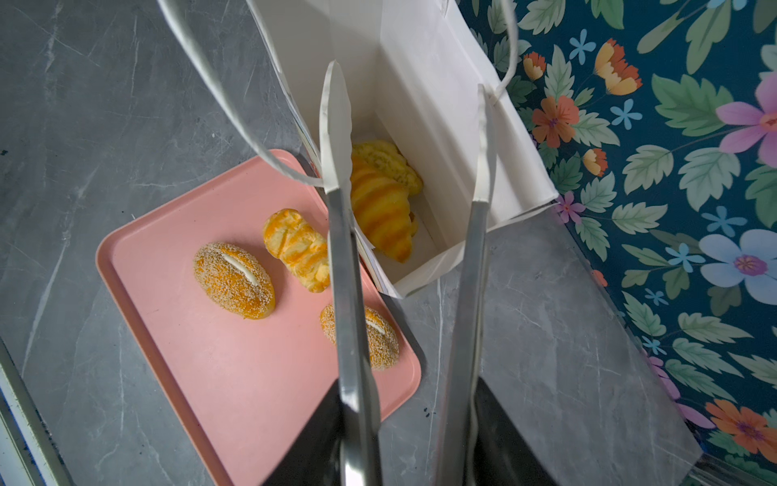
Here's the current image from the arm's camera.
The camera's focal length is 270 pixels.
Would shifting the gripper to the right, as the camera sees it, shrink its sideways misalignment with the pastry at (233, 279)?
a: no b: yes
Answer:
a
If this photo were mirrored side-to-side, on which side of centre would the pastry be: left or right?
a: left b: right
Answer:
b
